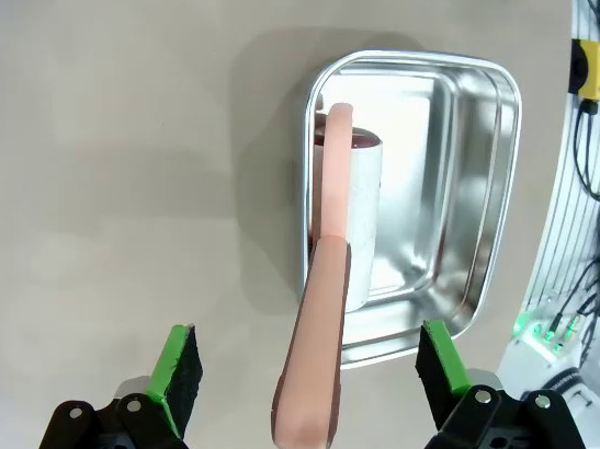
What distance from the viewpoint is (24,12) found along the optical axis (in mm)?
155

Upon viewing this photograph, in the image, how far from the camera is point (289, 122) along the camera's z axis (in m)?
0.222

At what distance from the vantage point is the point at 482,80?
20.4 centimetres

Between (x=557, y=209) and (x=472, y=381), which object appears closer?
(x=472, y=381)

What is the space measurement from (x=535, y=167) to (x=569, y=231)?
0.372m

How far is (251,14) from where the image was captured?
0.630ft

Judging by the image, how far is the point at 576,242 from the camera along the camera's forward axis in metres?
0.574

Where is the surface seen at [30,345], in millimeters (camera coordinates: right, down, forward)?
(-196, 88, 233)

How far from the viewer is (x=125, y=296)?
0.784 feet

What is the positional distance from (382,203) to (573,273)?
22.72 inches

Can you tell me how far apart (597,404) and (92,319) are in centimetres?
66.9

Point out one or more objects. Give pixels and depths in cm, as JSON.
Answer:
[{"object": "pink arched handle", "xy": [328, 261], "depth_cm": 16.9}]

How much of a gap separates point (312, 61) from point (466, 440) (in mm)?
198

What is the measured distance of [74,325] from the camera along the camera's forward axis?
23.7 cm

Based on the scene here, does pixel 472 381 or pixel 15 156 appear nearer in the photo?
pixel 472 381

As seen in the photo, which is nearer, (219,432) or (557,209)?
(219,432)

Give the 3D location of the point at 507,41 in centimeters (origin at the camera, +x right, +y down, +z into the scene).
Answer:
(14.7, -13.1, 23.6)

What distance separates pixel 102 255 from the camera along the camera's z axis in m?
0.224
